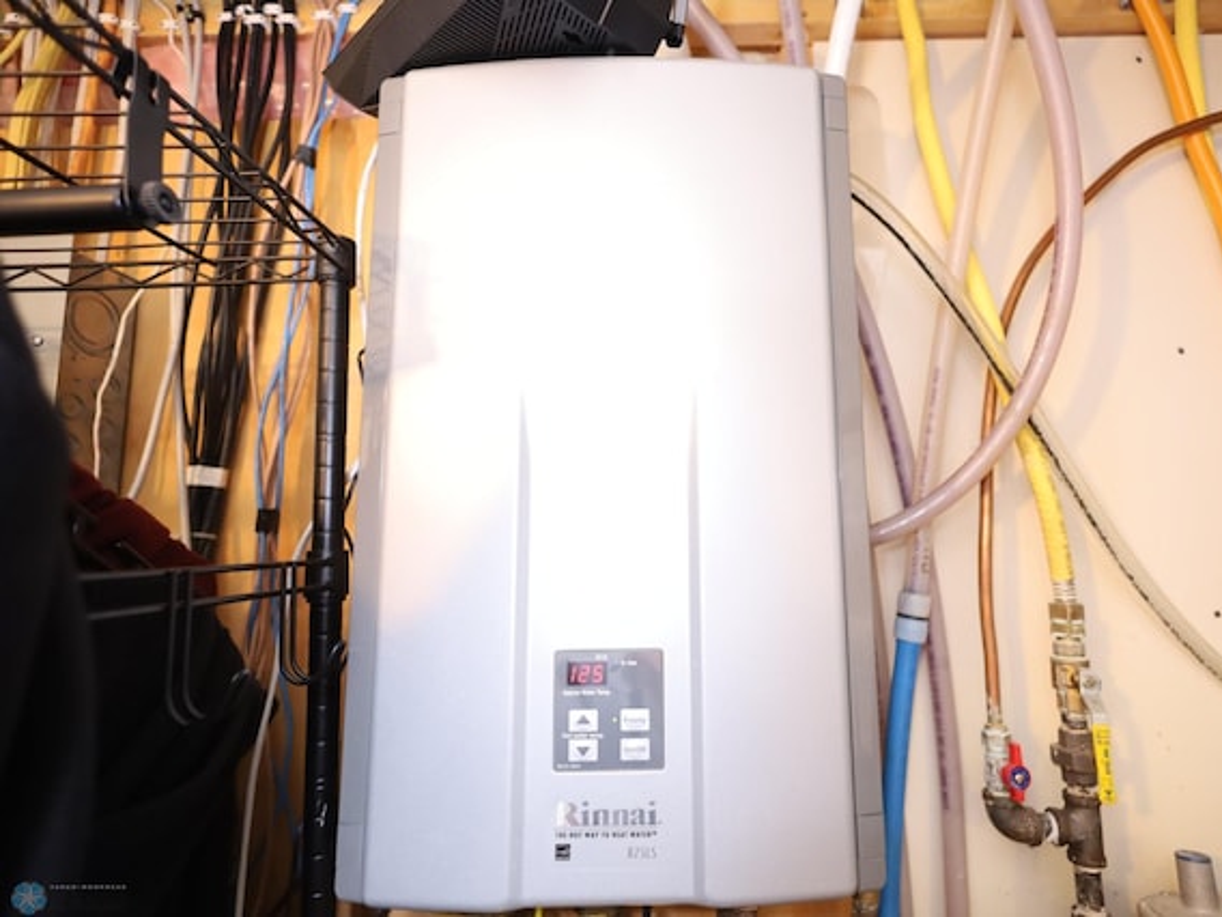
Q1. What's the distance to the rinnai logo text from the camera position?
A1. About 22.2 in.

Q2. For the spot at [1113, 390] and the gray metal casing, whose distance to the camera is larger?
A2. Farther: the spot at [1113, 390]

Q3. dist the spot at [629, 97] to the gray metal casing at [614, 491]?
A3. My estimate is 11.6 in.

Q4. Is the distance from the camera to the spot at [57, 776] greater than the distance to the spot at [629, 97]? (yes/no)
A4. no

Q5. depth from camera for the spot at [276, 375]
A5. 32.5 in from the camera.

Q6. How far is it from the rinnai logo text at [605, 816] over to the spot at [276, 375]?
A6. That's roughly 20.9 in.

